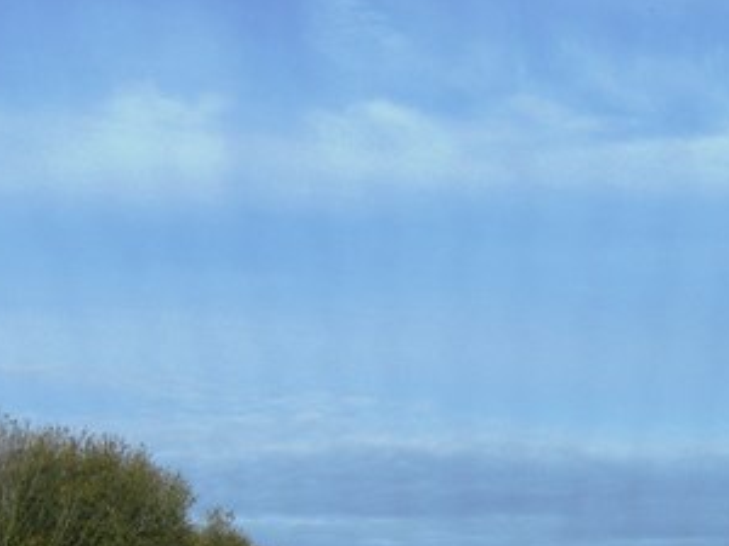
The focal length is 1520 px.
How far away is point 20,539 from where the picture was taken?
7593 centimetres

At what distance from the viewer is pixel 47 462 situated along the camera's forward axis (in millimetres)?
80658

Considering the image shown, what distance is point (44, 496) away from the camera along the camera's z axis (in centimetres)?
7940

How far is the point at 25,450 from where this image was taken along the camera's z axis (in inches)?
3150
